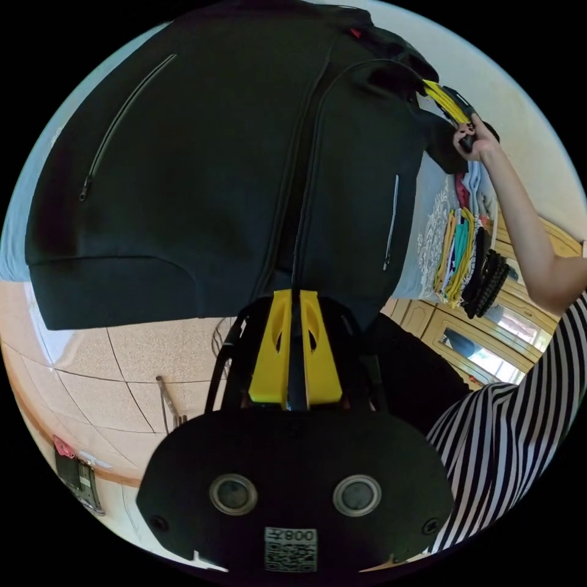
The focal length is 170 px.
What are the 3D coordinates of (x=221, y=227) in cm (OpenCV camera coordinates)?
(-7.1, -6.8, 14.5)

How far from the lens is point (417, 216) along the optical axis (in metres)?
0.370

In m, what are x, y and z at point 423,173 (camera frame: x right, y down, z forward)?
(0.365, -0.360, 0.328)

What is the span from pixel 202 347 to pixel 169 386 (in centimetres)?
35.2

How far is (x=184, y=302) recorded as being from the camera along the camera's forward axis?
17.1 cm

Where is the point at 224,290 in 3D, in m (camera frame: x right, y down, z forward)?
(-0.080, -0.010, 0.179)

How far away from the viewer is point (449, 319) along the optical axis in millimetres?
1226

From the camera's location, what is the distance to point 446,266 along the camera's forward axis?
0.550m

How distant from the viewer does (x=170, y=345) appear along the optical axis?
0.674 metres

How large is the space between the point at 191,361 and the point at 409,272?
102.6 cm

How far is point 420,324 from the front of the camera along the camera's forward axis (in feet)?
4.733

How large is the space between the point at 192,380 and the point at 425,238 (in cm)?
125.5

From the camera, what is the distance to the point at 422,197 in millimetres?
360

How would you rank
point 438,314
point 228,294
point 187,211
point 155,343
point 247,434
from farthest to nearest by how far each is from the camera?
1. point 438,314
2. point 155,343
3. point 228,294
4. point 187,211
5. point 247,434

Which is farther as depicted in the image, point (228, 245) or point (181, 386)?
point (181, 386)

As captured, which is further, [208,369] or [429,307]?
[429,307]

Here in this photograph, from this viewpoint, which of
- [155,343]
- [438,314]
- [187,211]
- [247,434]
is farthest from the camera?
[438,314]

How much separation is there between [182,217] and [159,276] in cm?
6.2

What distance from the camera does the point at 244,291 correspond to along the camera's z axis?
190 mm

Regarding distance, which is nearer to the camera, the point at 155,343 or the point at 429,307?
the point at 155,343

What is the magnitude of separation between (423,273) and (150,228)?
68.4 centimetres

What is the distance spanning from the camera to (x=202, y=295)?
17.4cm

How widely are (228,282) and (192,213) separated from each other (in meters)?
0.079
